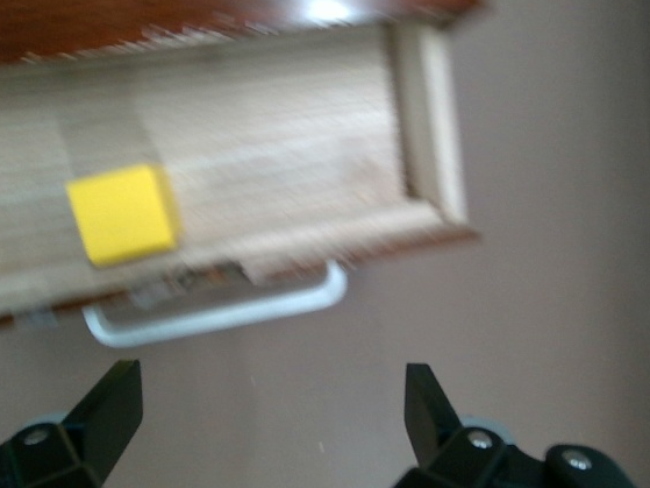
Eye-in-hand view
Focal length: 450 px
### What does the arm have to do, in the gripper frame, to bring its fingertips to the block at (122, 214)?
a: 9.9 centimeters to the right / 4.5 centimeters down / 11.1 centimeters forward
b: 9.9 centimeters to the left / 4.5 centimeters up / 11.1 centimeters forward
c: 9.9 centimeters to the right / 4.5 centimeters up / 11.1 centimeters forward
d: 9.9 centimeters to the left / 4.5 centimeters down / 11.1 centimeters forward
b: 9.9 centimeters to the left / 4.5 centimeters up / 11.1 centimeters forward

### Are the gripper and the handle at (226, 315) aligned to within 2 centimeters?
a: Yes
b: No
b: No

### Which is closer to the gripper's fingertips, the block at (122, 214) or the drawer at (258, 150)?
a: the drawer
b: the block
b: the block

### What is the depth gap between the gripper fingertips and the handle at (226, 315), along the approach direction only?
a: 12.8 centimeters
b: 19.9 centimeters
a: 12.8 centimeters

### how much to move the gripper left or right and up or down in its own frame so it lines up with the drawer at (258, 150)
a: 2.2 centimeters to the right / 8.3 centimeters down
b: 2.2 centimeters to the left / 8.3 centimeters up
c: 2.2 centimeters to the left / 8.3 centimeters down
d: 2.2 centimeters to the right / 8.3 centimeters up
b: 2.2 centimeters to the left / 8.3 centimeters up

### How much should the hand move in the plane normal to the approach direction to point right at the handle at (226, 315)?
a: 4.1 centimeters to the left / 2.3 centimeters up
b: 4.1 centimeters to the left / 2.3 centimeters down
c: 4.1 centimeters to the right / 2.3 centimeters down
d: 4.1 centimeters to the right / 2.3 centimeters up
b: 4.1 centimeters to the left / 2.3 centimeters down

